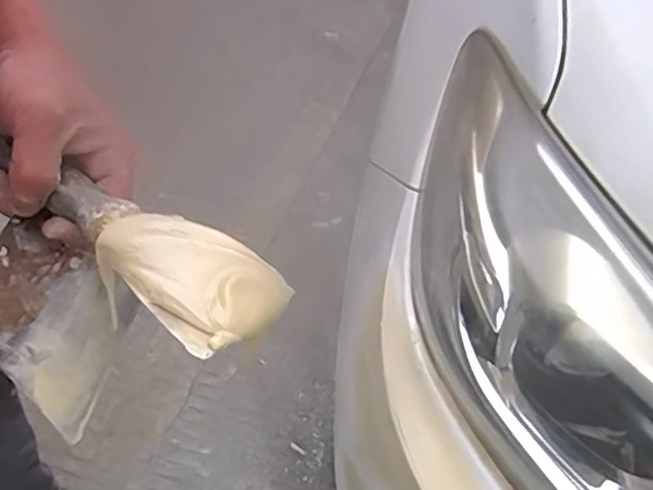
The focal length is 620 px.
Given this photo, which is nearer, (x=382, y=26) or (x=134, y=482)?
(x=134, y=482)

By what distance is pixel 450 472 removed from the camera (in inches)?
16.25

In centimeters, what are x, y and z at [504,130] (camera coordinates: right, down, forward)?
(11.7, -7.5, 41.7)

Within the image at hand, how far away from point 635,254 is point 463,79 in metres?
0.214

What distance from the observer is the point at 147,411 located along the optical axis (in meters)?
1.067

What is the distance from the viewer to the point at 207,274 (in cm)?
30.2

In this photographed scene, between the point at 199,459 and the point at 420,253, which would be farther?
the point at 199,459

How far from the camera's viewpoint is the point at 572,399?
0.389 m

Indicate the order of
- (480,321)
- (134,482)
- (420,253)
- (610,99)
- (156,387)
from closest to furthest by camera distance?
(480,321), (420,253), (610,99), (134,482), (156,387)

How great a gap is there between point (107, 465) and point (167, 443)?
9.9 cm

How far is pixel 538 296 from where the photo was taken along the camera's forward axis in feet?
1.136

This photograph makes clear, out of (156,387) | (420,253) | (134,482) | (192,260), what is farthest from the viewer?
(156,387)

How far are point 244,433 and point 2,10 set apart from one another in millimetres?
844

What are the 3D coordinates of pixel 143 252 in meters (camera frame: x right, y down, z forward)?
(-0.090, 0.004, 0.302)

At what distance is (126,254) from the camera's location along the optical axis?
30.0 cm

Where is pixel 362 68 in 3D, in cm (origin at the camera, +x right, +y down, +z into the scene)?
(11.9, -59.7, 210.4)

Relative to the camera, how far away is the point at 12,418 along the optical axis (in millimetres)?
747

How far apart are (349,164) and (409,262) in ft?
4.060

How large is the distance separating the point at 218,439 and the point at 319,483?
0.183 meters

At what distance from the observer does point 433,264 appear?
1.527 ft

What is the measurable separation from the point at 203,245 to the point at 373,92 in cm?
171.6

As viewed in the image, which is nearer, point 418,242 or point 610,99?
point 418,242

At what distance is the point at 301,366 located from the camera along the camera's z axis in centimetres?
116.5
